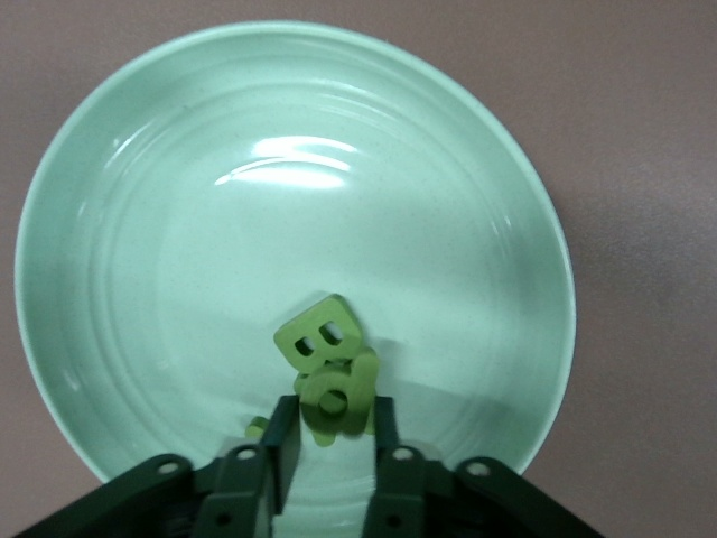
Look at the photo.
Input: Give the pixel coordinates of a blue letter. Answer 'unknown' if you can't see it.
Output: unknown
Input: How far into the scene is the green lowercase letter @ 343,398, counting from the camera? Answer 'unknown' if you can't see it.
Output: ~14.7 centimetres
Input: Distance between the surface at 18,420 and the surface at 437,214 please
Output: ~21.7 centimetres
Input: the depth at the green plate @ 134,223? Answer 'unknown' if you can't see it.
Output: ~16.8 centimetres
